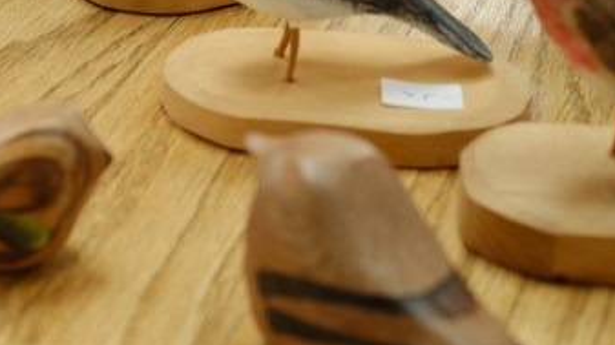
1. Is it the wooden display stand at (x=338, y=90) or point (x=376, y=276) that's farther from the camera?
The wooden display stand at (x=338, y=90)
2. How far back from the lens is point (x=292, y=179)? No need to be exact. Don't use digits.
Seventy-three centimetres
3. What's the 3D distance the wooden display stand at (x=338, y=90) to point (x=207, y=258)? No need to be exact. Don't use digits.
Nine centimetres
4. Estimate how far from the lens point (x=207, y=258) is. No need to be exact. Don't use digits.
Eighty-one centimetres
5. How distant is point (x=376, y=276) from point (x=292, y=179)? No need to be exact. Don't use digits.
Four centimetres
